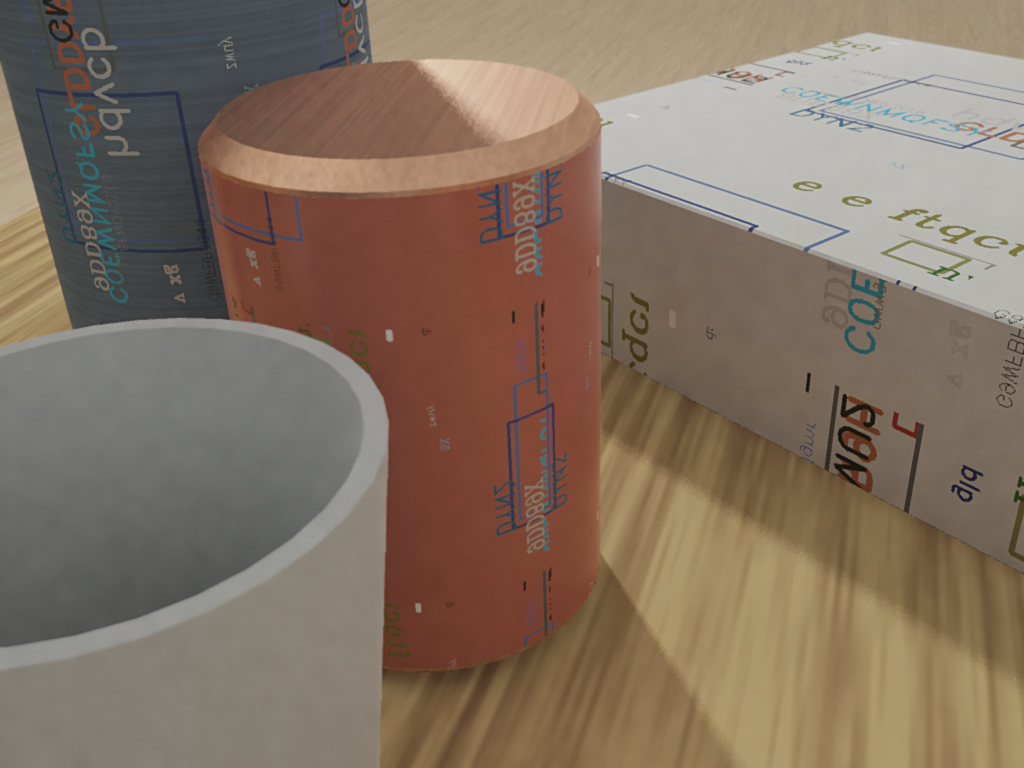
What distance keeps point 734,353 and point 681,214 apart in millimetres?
40

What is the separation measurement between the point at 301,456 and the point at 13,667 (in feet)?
0.211

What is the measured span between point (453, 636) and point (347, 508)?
0.104 metres

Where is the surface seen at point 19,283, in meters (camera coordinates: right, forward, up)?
(-0.186, 0.410, 0.038)

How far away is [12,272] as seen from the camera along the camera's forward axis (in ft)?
1.375

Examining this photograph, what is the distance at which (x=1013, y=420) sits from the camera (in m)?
0.233

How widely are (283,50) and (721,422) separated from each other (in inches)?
6.04

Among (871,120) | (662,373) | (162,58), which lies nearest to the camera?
(162,58)

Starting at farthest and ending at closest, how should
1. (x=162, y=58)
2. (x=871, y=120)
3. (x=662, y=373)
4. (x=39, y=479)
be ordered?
(x=871, y=120) → (x=662, y=373) → (x=162, y=58) → (x=39, y=479)

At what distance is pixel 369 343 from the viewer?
0.183 m

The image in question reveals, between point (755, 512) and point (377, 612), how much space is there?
0.152 meters

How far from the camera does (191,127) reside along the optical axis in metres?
0.236

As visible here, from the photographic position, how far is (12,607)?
162mm

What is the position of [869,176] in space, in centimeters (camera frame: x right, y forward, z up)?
(10.1, 30.5, 5.8)

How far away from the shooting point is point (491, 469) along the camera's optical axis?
0.199 m

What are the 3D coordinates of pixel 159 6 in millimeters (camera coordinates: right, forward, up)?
(-73, 223, 78)

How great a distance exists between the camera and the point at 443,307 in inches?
7.09

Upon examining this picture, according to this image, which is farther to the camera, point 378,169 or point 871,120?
point 871,120

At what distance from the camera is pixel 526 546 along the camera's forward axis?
0.212 metres

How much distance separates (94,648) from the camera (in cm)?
10.1

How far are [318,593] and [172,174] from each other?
0.151 m

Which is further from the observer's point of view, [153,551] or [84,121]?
[84,121]

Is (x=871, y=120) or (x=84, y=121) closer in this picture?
(x=84, y=121)
